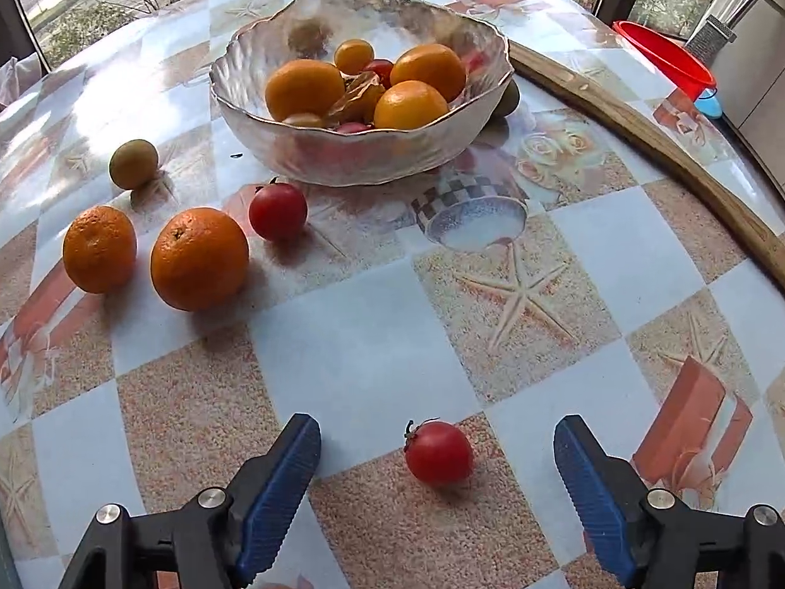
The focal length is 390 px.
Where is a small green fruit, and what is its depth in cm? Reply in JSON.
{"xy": [132, 163], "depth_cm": 13.6}
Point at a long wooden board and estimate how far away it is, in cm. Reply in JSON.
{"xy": [679, 169], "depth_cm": 17.8}
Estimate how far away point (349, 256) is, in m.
0.15
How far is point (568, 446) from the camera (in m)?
0.10
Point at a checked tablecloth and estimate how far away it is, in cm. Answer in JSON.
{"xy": [369, 340], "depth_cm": 13.5}
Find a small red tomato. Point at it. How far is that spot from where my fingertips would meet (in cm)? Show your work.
Where the fingertips would meet: at (435, 418), depth ≈ 13.1 cm
Small red tomato: at (439, 452), depth ≈ 10.8 cm
Forward = object depth − fingertip depth = 10.8 − 13.1 = -2.3 cm
Right of the fingertips ≈ 0.1 cm
Down from the fingertips ≈ 0.4 cm
Distance = √(forward² + right² + down²) = √((-2.3)² + 0.1² + 0.4²) = 2.3 cm
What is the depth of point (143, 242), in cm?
14.0
